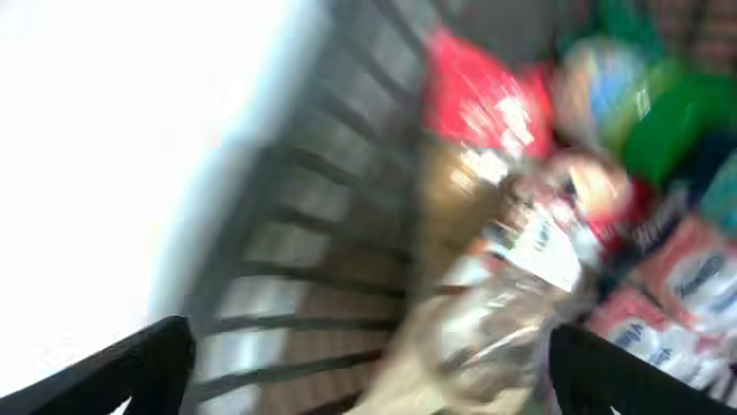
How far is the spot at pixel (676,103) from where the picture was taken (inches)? 8.8 in
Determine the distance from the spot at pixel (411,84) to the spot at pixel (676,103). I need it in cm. 16.6 cm
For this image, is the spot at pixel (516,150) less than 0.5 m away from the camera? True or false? true
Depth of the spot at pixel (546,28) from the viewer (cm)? 31.5 cm
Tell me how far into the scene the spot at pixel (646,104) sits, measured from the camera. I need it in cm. 23.0 cm
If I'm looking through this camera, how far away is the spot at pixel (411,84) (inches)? 11.0 in
